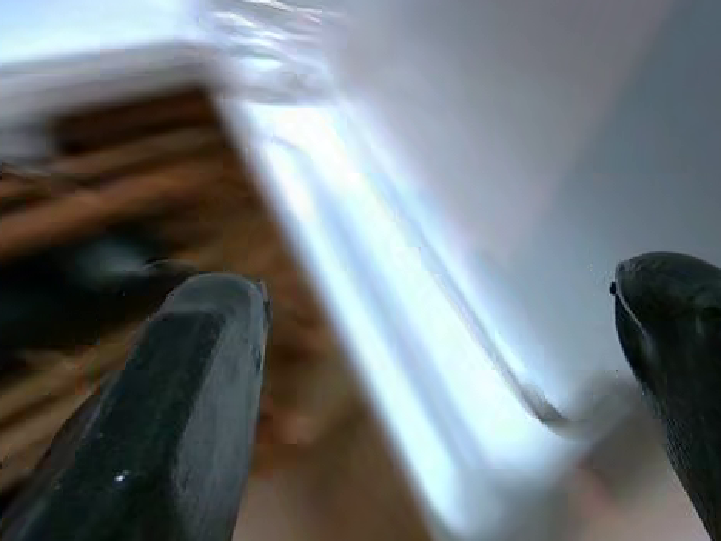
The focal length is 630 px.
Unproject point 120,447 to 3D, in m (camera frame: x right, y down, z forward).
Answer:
(-0.022, 0.017, 0.061)

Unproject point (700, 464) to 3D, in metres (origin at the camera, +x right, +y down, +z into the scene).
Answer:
(0.043, 0.025, 0.078)

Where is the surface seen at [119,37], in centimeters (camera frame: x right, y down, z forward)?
(-14.1, -13.6, 36.6)

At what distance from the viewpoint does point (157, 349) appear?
0.072 meters

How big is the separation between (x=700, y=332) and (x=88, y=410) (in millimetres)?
70

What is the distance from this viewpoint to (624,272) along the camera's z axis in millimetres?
97

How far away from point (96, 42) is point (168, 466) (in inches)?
14.35

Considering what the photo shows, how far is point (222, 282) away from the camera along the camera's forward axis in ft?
0.296

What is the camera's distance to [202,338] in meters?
0.074

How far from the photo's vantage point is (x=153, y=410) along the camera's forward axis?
6.4cm

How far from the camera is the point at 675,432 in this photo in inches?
3.32

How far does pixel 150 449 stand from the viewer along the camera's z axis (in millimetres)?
61

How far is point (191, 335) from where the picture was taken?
7.4 cm

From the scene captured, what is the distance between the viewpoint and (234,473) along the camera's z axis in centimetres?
8.1

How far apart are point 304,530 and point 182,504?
0.882 metres
